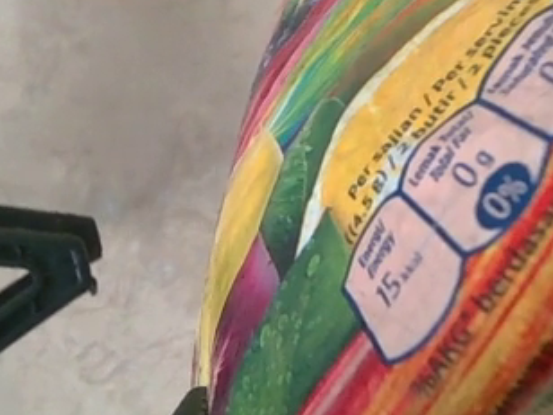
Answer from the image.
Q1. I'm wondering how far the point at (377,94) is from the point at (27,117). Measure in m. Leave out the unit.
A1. 0.413

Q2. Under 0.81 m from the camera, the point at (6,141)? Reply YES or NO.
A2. YES.

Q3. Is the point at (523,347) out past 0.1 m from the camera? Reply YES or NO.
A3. NO.

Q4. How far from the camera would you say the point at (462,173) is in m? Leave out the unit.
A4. 0.063

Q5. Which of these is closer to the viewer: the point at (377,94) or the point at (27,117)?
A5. point at (377,94)

